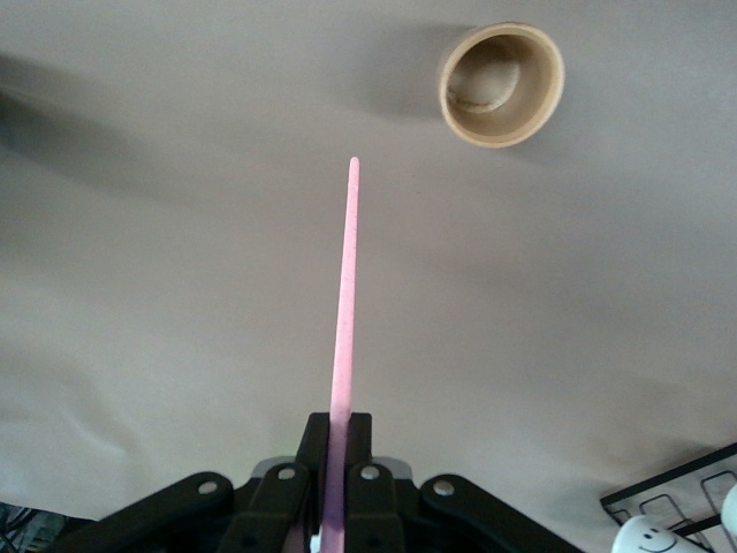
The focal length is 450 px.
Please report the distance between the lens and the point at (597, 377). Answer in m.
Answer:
Approx. 0.569 m
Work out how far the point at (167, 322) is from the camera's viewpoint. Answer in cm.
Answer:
Approx. 58.6 cm
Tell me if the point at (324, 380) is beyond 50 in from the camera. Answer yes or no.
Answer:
No
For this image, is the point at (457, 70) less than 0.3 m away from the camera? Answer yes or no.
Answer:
No
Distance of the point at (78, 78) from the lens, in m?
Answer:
Approx. 0.450 m
